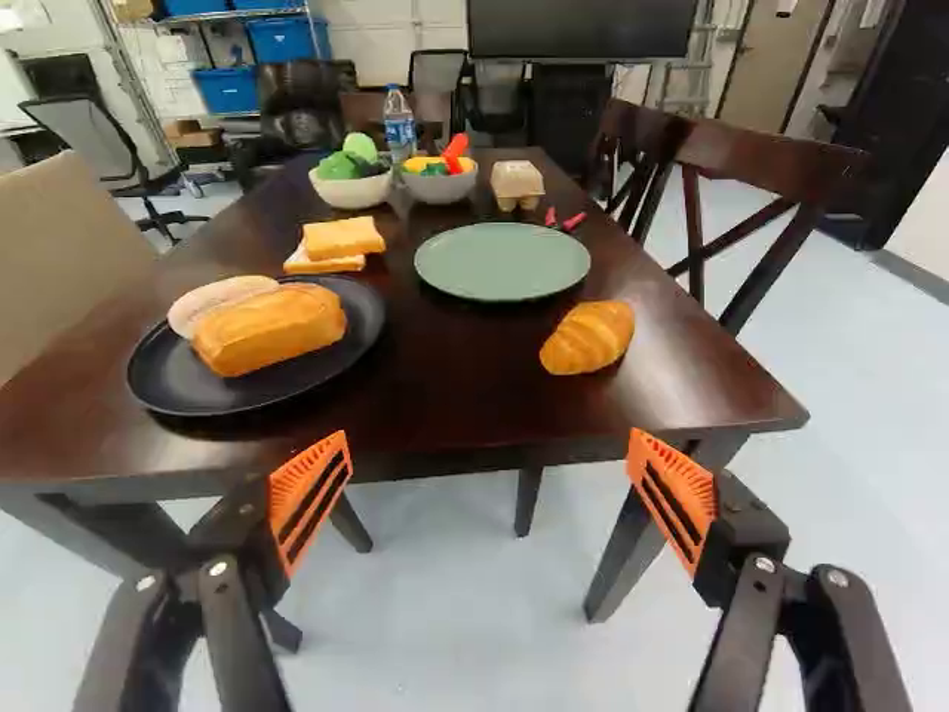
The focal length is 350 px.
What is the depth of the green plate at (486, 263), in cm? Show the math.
True size ≈ 25.0 cm
Opposite edges: (414, 263), (590, 263)
Size in the image = 590 − 414 = 176 px
Distance = focal length × true size ÷ size in the image = 350 × 25.0 ÷ 176 = 49.7 cm
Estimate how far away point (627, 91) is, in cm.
346.3
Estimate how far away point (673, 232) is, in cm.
251.1
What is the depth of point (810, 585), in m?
0.10
